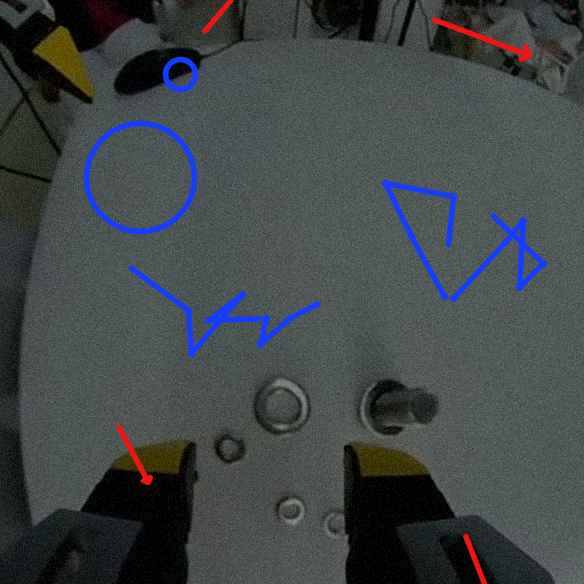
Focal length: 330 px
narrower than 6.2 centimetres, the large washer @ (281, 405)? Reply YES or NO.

YES.

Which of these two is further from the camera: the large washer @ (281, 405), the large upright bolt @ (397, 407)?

large washer

